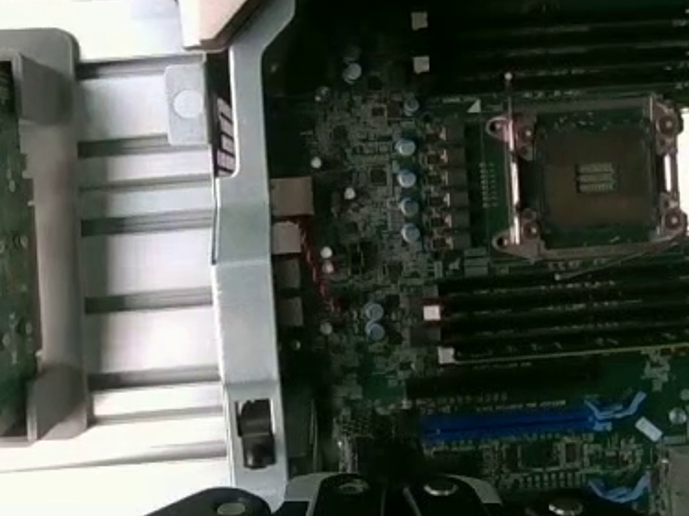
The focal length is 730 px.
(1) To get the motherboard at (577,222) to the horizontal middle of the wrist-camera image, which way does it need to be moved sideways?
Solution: left
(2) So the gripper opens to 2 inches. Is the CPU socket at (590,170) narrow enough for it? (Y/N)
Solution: N
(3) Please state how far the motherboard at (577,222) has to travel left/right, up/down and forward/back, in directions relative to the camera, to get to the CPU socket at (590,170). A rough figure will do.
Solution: 0 inches right; 1 inch up; 0 inches back
